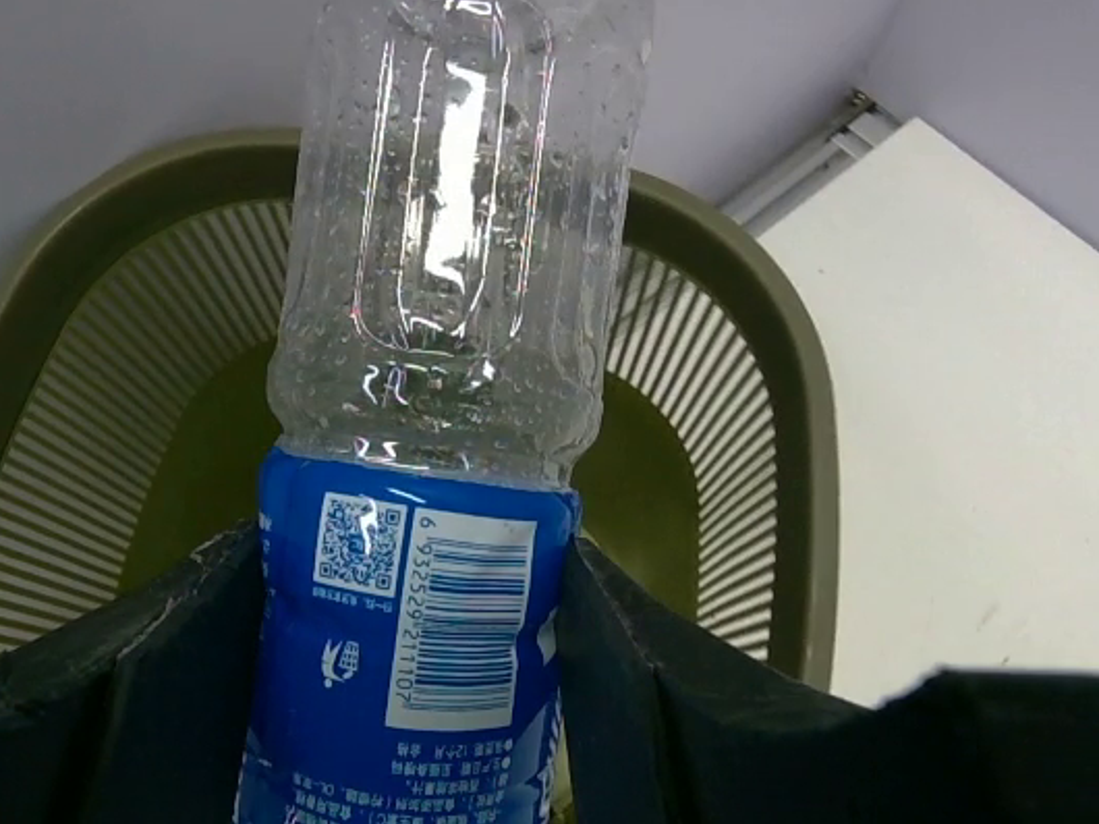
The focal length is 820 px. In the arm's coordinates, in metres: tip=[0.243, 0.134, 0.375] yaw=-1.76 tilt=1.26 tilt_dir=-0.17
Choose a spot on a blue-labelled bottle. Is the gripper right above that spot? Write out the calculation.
Blue-labelled bottle: at (446, 364)
Spot straight below the gripper: (412, 545)
Gap right in the picture ≈ 0.007 m
Gap up in the picture ≈ 0.023 m
Picture right, in the arm's axes = (cos(yaw), sin(yaw)) = (cos(-1.76), sin(-1.76)) = (-0.188, -0.982)
Picture up, in the arm's axes = (-sin(yaw), cos(yaw)) = (0.982, -0.188)
Move = gap right * picture right + gap up * picture up = 0.007 * (-0.188, -0.982) + 0.023 * (0.982, -0.188) = (0.021, -0.011) m
Goal = tip + move = (0.243, 0.134) + (0.021, -0.011) = (0.264, 0.123) m
Length of the move = sqrt(0.021^2 + (-0.011)^2) = 0.024 m
Lined up (within 0.02 m)? 0.024 >= 0.02, so no
